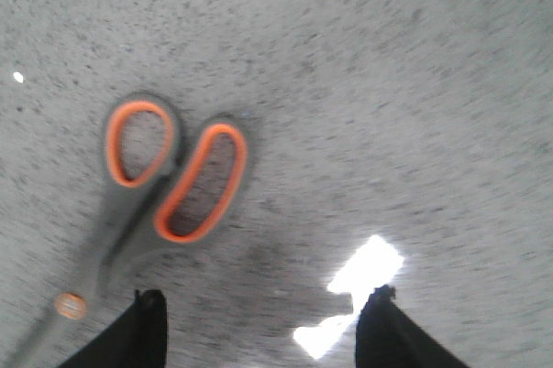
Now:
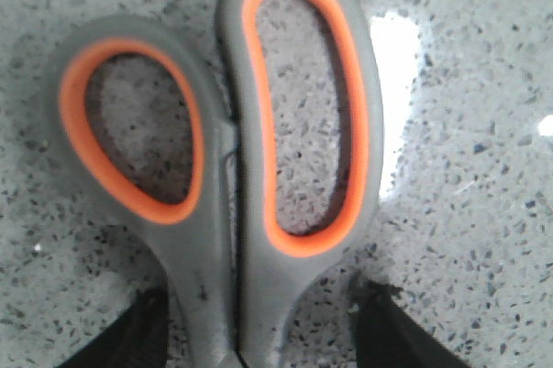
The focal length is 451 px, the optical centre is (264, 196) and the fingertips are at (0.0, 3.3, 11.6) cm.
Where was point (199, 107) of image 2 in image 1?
[166, 149]
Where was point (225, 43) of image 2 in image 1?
[194, 136]
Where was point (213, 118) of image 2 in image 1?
[168, 157]
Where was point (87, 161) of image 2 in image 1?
[107, 139]
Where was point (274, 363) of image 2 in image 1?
[115, 279]
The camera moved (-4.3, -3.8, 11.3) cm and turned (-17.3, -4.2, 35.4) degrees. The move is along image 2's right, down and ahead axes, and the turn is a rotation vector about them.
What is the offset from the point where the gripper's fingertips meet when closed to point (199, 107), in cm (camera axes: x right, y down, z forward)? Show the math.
Match in image 1: (166, 149)
Lens distortion: small
Without the rotation = (166, 149) rotated by (17.3, 4.2, -35.4) degrees = (142, 74)
Shift in x = 142 - 199 = -57 px
Pixels from centre = 142 - 264 = -122 px
Depth = (focal length * move right - pixels from centre * move ahead) / shift = (451 * (-4.3) - (-122) * 11.3) / (-57) = (-1939.3 - (-1378.6)) / (-57) = -560.7 / (-57) = 9.8 cm
Right of the camera = (x - centre x) * depth / focal length = (199 - 264) * 9.8 / 451 = -1.4 cm
Down from the camera = (y - centre y) * depth / focal length = (107 - 196) * 9.8 / 451 = -1.9 cm
Offset = (right, down, depth) - fingertips = (-1.4, -1.9, 9.8) - (0.0, 3.3, 11.6) = (-1.4, -5.2, -1.8) cm
Between the fingers? no
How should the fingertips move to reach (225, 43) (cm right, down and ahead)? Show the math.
Match in image 1: (194, 136)
Lens distortion: small
Without the rotation = (194, 136) rotated by (17.3, 4.2, -35.4) degrees = (156, 45)
Shift in x = 156 - 225 = -69 px
Pixels from centre = 156 - 264 = -108 px
Depth = (focal length * move right - pixels from centre * move ahead) / shift = (451 * (-4.3) - (-108) * 11.3) / (-69) = (-1939.3 - (-1220.4)) / (-69) = -718.9 / (-69) = 10.4 cm
Right of the camera = (x - centre x) * depth / focal length = (225 - 264) * 10.4 / 451 = -0.9 cm
Down from the camera = (y - centre y) * depth / focal length = (43 - 196) * 10.4 / 451 = -3.5 cm
Offset = (right, down, depth) - fingertips = (-0.9, -3.5, 10.4) - (0.0, 3.3, 11.6) = (-0.9, -6.8, -1.2) cm
Between the fingers? no
